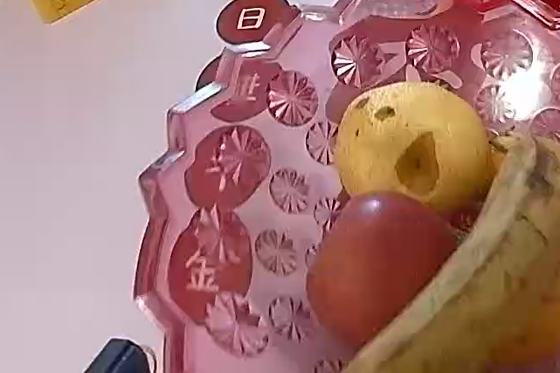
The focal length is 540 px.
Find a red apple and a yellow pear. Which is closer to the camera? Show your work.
Red apple: pixel (377, 262), depth ≈ 19.6 cm
Yellow pear: pixel (412, 148), depth ≈ 23.8 cm
Comparison: 19.6 < 23.8
Closer: red apple
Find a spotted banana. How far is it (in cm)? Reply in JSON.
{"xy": [473, 288], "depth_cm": 16.6}
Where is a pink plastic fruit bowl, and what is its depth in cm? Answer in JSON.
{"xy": [220, 166], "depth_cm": 24.4}
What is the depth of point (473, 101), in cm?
29.6
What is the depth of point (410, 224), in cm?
20.3
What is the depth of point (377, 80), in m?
0.291
